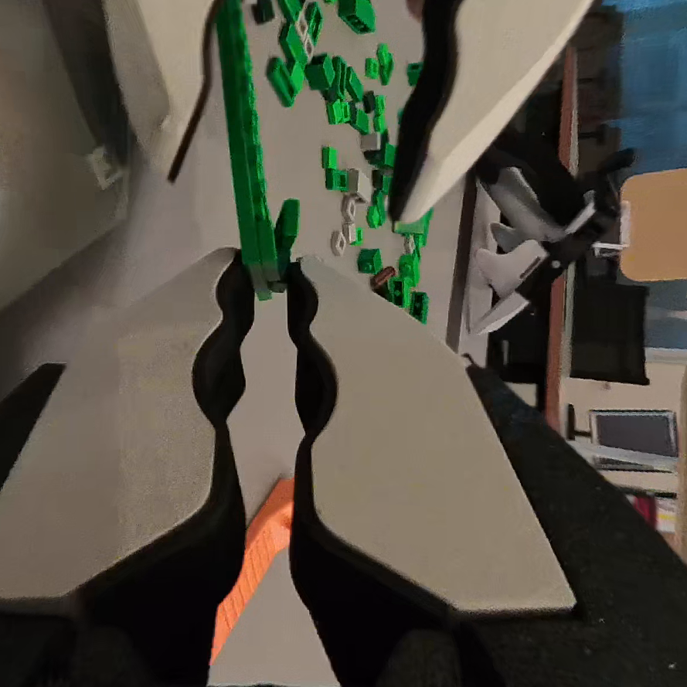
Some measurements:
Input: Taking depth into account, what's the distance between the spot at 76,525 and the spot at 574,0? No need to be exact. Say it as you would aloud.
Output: eleven centimetres
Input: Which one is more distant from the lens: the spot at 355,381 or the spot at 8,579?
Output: the spot at 355,381
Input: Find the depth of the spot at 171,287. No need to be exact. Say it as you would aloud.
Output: eleven centimetres
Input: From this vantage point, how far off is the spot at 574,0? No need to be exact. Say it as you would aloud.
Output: eleven centimetres
